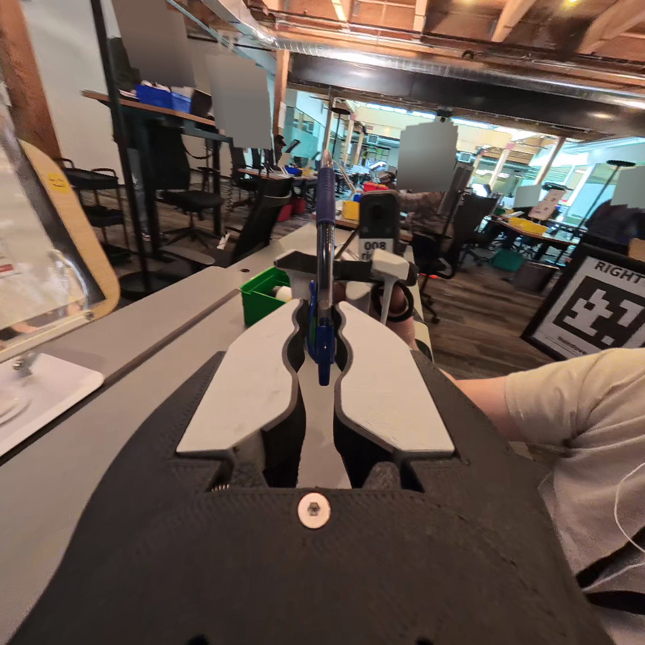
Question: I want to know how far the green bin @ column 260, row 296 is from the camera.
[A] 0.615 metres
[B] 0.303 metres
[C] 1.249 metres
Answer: [A]

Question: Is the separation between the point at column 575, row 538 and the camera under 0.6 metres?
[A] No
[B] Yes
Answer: [B]

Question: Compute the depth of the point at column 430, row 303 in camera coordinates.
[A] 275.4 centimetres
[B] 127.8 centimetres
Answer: [A]

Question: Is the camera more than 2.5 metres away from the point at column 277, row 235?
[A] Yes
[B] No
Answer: [A]

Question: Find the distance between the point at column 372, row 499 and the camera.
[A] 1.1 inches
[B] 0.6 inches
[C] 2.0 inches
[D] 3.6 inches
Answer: [C]

